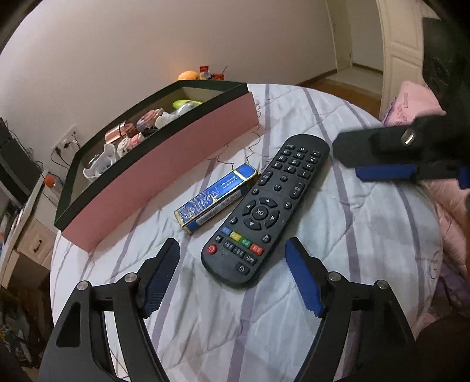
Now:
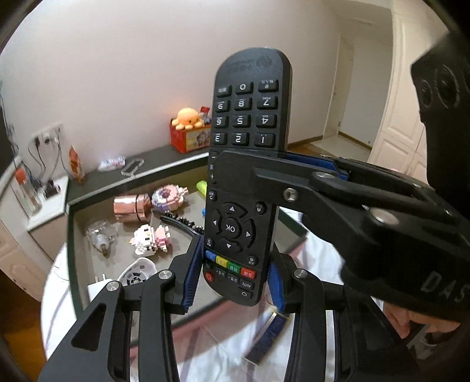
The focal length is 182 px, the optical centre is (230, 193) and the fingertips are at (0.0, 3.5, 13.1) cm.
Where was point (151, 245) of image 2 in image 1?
[126, 147]
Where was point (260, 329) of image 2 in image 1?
[206, 186]
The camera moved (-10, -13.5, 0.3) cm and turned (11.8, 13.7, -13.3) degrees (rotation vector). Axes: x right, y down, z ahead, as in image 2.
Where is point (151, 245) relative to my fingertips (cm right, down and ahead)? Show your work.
Same point in image 1: (126, 147)
Lens distortion: too large to triangulate
Estimated depth ≈ 21.2 cm
Right of the camera ≈ -10.2 cm
Down from the camera ≈ 6.8 cm
From the fingertips = (right, down, depth) − fingertips = (-10.2, 6.8, 21.2) − (0.0, 3.5, 13.1) = (-10.2, 3.3, 8.1) cm
Is that point where the fingertips would close? no
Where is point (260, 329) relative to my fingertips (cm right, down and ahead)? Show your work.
Same point in image 1: (206, 186)
Lens distortion: too large to triangulate
Estimated depth ≈ 16.1 cm
Right of the camera ≈ 3.4 cm
Down from the camera ≈ 15.4 cm
From the fingertips = (right, down, depth) − fingertips = (3.4, 15.4, 16.1) − (0.0, 3.5, 13.1) = (3.4, 11.9, 3.0) cm
Is that point where the fingertips would close? no
